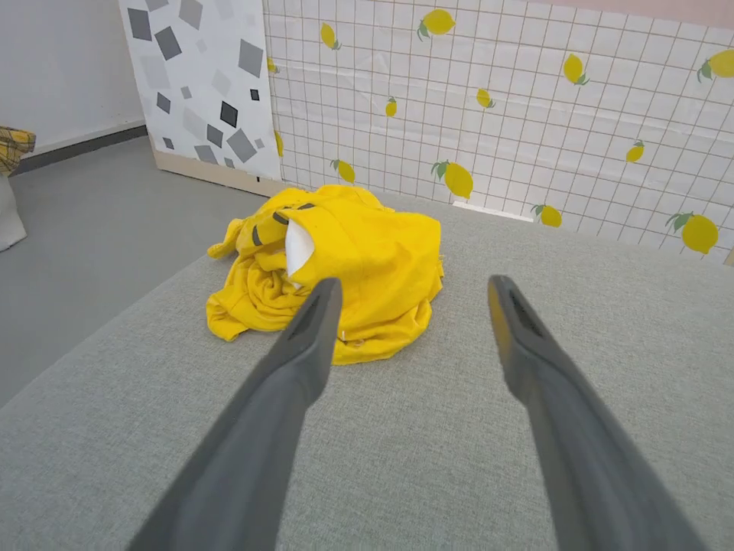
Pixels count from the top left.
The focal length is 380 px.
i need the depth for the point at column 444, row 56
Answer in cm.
82.6 centimeters
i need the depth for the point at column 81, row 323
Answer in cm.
84.2 centimeters
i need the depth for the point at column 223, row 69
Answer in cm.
108.1 centimeters
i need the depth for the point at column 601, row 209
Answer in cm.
85.4 centimeters
